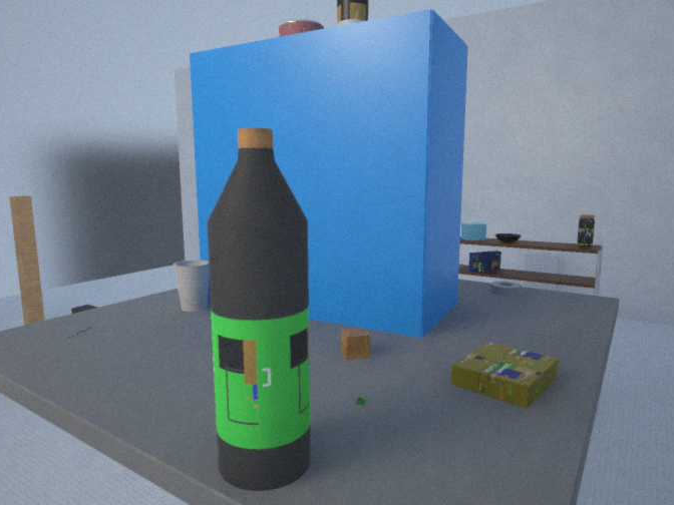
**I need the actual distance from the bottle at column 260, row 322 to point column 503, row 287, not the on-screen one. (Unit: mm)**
818

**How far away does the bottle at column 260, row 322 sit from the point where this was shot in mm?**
379

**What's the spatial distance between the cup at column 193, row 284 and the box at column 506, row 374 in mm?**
612

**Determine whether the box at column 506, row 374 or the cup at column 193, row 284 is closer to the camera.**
box

